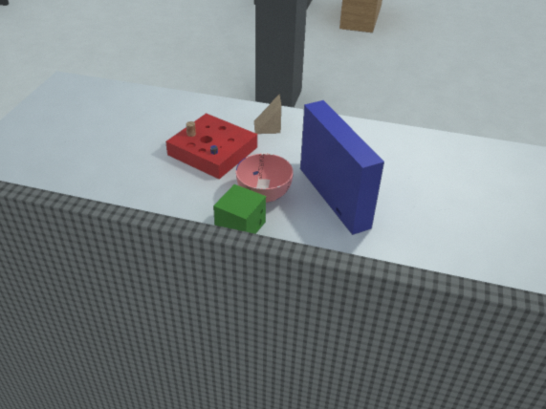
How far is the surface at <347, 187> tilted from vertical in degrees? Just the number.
0

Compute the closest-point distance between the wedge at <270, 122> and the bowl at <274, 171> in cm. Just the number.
16

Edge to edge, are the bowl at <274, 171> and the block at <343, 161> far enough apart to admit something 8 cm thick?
No.

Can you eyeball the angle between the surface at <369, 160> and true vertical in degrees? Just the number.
89

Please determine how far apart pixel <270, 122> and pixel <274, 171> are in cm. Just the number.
17

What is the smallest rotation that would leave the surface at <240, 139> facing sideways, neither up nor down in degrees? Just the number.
89

